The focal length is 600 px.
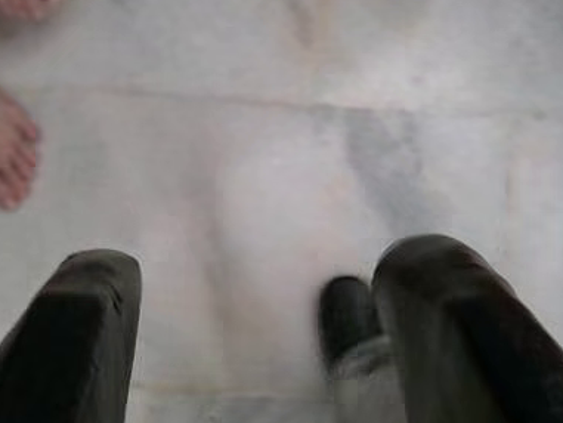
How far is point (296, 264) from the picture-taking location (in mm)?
652

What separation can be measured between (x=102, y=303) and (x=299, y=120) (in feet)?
2.01

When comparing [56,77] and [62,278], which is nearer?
[62,278]

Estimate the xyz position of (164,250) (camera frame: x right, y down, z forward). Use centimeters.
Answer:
(-12.8, 4.2, 64.7)

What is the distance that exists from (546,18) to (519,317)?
0.72 metres

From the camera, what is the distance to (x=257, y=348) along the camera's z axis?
2.095 feet

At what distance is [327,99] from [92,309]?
62.5 cm

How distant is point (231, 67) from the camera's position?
2.220 feet

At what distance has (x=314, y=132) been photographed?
0.67 metres

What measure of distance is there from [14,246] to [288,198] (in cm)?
31.1

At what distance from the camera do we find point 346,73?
2.237 ft

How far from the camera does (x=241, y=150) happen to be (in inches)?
26.18

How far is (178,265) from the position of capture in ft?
2.12

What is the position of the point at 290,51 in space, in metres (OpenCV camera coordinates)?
(0.008, -0.178, 0.682)

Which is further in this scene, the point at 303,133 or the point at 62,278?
the point at 303,133

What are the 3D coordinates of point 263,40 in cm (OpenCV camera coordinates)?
(-2.2, -19.1, 68.2)

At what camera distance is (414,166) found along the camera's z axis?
0.67 meters

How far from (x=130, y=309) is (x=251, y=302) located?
22.05 inches

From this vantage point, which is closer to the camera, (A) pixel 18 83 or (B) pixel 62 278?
(B) pixel 62 278

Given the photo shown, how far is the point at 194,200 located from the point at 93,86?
0.571 ft

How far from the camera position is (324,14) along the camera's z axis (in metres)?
0.69
